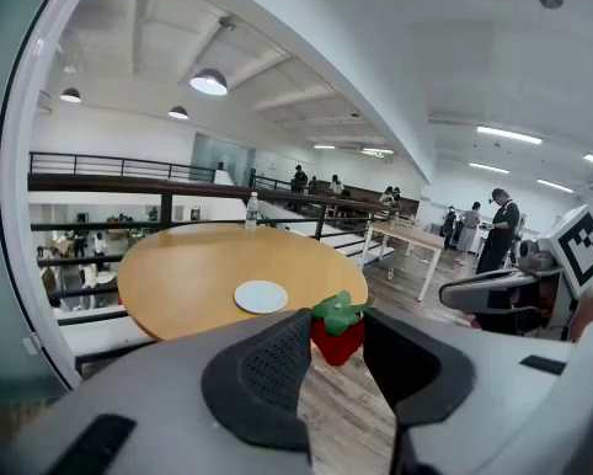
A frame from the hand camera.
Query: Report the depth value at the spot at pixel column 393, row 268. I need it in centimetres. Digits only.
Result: 280.6
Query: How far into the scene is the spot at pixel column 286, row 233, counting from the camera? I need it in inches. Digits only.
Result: 48.6
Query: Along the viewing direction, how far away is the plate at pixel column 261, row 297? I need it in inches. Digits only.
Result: 21.5
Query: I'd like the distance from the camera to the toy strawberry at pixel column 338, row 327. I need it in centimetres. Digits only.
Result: 10.4
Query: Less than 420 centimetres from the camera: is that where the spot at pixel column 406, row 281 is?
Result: yes
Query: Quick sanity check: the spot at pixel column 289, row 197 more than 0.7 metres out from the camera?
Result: yes
